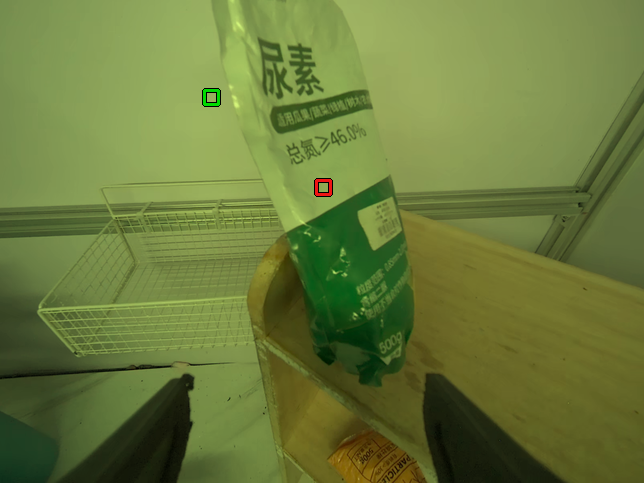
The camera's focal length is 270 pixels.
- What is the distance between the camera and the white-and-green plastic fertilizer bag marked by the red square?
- 12.5 centimetres
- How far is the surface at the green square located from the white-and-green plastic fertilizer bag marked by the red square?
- 26.4 centimetres
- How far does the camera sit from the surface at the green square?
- 30.9 centimetres
